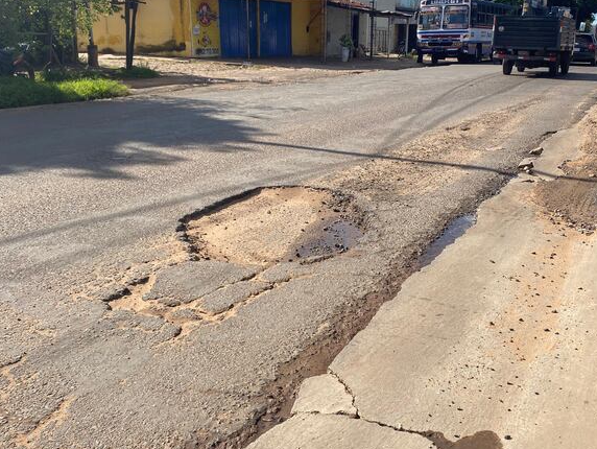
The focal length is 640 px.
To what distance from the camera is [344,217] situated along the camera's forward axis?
5.74 metres

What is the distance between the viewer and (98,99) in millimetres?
14433

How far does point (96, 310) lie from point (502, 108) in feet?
37.9

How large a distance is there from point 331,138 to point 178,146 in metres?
2.27

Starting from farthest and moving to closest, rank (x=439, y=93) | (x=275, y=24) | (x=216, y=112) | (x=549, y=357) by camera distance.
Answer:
(x=275, y=24)
(x=439, y=93)
(x=216, y=112)
(x=549, y=357)

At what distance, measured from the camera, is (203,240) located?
510cm

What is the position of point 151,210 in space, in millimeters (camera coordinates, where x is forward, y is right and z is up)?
(5760, -1310, 127)

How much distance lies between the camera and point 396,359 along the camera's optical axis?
11.0 ft

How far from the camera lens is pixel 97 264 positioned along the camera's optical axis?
4475 millimetres

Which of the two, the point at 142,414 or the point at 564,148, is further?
the point at 564,148

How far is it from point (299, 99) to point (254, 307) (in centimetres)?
1136

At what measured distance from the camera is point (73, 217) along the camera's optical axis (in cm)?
550

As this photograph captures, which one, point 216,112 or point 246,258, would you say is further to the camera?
point 216,112

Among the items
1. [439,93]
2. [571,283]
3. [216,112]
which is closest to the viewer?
[571,283]

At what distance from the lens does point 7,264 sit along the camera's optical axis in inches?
175

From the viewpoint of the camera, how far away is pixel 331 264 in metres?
4.65

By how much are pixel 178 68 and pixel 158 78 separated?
4413mm

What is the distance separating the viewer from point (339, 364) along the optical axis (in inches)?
130

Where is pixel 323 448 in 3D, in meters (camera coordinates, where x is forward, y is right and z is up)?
(2.65, 0.10, -0.92)

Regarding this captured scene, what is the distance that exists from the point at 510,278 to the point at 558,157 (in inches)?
185

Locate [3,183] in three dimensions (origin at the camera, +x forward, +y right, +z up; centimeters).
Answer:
(661, -301, 42)

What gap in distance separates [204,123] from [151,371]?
318 inches
